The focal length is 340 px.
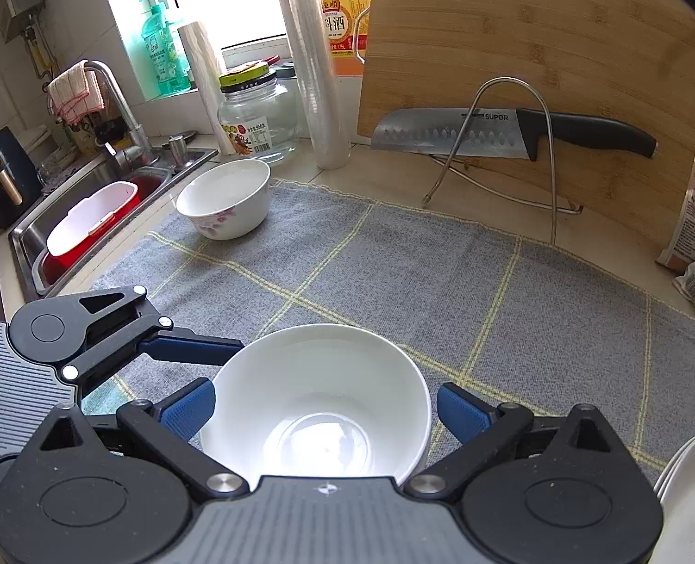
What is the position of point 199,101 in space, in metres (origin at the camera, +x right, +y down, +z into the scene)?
(-0.299, -0.382, 0.599)

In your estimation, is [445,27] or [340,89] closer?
[445,27]

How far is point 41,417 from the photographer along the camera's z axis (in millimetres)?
84

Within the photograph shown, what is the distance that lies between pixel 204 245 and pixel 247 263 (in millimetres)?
83

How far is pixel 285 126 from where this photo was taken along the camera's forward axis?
454mm

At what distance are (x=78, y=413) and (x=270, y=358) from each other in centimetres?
10.5

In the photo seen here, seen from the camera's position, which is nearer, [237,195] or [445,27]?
[445,27]

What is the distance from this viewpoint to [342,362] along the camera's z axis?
0.17 m

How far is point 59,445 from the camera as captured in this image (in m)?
0.06

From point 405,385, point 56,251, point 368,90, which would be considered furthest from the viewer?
point 56,251

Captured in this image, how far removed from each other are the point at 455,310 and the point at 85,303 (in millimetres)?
251

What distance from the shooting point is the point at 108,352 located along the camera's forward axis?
12.6 cm

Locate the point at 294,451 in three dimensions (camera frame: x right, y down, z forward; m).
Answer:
(-0.025, 0.082, 0.151)

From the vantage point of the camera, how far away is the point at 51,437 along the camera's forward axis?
54mm

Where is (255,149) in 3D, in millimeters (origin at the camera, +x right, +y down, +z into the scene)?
(-129, -193, 457)

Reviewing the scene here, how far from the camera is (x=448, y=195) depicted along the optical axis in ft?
1.20

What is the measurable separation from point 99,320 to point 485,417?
0.557 ft

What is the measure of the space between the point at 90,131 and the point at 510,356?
123.8cm

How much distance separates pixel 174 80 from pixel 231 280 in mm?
639

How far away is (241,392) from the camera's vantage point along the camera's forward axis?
0.514 ft

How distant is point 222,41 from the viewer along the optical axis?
62.7 cm

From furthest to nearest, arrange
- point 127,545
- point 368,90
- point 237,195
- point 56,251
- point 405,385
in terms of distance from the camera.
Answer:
point 56,251 → point 237,195 → point 368,90 → point 405,385 → point 127,545
